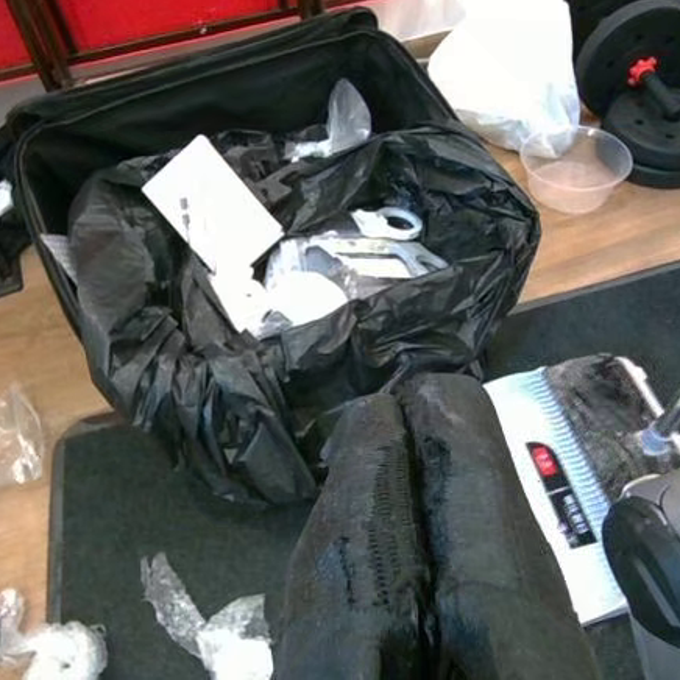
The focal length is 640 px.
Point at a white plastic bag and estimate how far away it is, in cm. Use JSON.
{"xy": [501, 67], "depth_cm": 105.5}
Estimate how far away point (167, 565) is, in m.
0.667
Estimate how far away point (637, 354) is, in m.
0.815
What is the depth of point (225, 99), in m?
0.795
